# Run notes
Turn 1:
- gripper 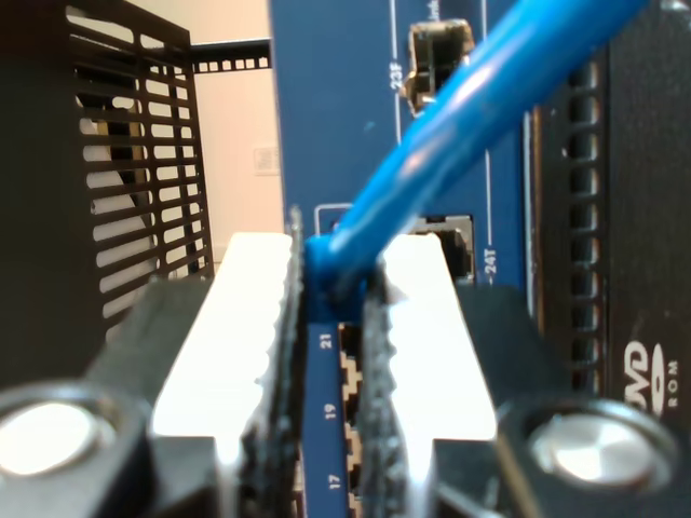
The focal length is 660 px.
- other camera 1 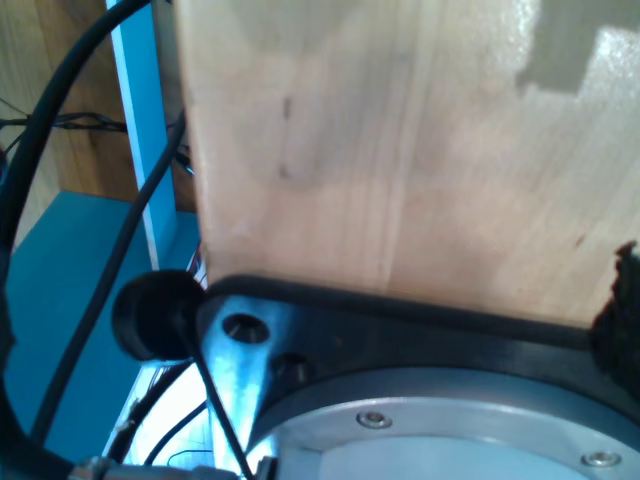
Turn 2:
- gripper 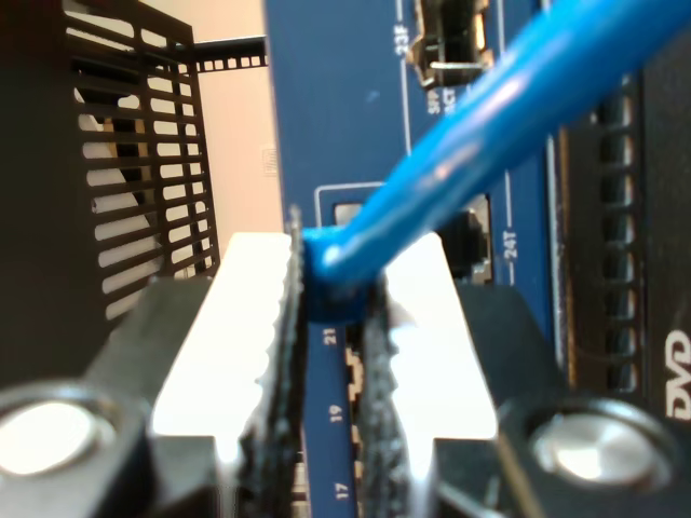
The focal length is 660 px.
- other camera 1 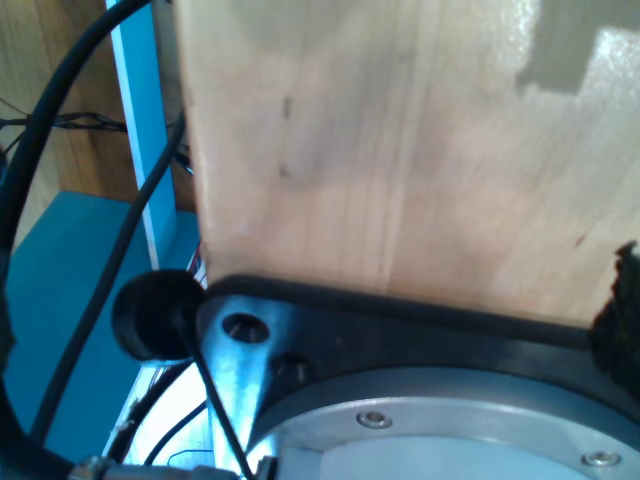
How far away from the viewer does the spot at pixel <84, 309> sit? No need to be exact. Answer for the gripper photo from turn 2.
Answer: About 33 centimeters.
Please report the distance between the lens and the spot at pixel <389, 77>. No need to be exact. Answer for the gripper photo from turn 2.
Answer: About 11 centimeters.
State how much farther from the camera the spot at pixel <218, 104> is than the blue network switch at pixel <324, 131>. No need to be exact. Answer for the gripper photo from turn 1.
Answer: About 243 centimeters.
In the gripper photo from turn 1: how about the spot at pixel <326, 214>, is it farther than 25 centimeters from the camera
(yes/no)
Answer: No.
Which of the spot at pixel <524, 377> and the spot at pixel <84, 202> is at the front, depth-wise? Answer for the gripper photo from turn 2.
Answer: The spot at pixel <524, 377>.
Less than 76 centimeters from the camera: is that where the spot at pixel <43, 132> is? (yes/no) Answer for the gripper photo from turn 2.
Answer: Yes.
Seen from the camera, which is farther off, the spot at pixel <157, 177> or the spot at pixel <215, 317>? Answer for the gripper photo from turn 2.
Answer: The spot at pixel <157, 177>.
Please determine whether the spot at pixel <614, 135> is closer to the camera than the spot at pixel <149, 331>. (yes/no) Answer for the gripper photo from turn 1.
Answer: No.
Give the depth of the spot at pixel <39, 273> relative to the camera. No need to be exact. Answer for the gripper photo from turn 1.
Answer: About 31 centimeters.
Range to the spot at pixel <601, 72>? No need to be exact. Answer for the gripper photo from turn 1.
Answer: About 10 centimeters.
